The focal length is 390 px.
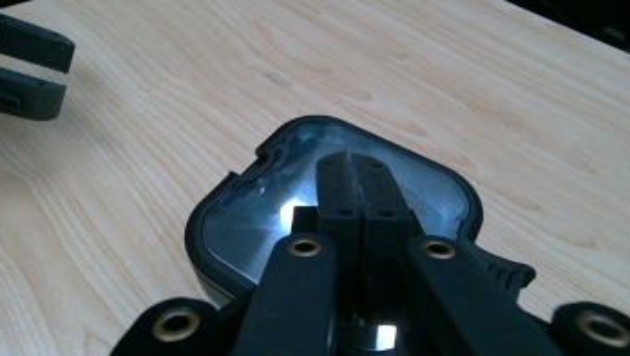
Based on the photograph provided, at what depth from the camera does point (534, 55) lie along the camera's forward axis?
1.128 ft

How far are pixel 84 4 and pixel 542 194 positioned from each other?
40.6 centimetres

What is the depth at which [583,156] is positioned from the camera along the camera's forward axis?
0.866 feet

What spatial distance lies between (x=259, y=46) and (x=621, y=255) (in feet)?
0.943

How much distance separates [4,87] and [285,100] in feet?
0.530

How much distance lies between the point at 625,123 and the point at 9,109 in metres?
0.402

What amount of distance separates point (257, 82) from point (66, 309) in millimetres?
191

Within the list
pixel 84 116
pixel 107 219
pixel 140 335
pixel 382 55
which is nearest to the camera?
pixel 140 335

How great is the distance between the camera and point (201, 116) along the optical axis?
0.269 metres

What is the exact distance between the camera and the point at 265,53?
0.322 meters

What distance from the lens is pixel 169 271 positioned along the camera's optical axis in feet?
0.639

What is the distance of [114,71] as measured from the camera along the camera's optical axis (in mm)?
296

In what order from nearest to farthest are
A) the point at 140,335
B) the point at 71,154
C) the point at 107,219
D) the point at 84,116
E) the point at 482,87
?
the point at 140,335 → the point at 107,219 → the point at 71,154 → the point at 84,116 → the point at 482,87

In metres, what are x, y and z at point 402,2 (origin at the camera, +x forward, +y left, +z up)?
(0.393, -0.089, 0.177)

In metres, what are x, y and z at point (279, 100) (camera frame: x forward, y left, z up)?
(0.284, 0.025, 0.056)

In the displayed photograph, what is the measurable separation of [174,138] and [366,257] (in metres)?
0.204

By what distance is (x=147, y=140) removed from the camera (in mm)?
252

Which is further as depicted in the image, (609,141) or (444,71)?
(444,71)

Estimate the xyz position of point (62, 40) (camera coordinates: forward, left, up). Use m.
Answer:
(0.243, 0.157, 0.086)

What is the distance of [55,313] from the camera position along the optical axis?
17.9cm

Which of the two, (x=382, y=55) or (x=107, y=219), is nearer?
(x=107, y=219)

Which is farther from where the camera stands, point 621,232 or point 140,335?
point 621,232

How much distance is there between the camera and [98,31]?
0.329m
